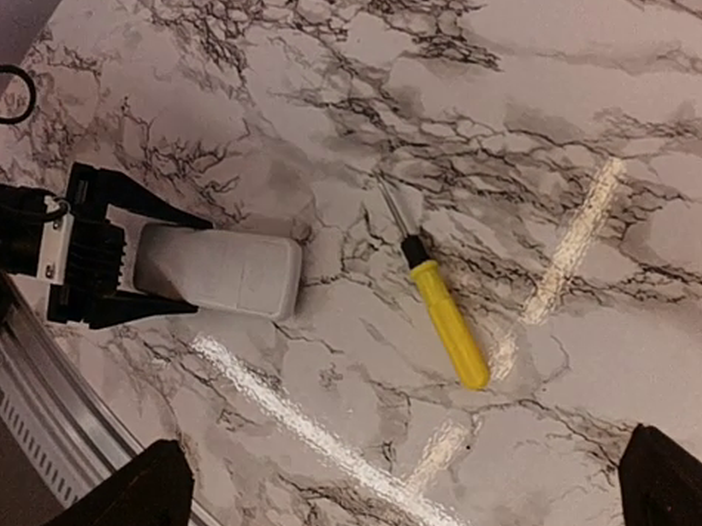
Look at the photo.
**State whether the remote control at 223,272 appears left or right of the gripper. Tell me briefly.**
Left!

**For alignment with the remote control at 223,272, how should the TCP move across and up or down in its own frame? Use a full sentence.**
The gripper should go 11.6 cm to the left and 9.1 cm down.

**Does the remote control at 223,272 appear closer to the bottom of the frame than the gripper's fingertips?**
No.

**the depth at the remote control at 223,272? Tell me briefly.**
Approximately 32.3 cm.

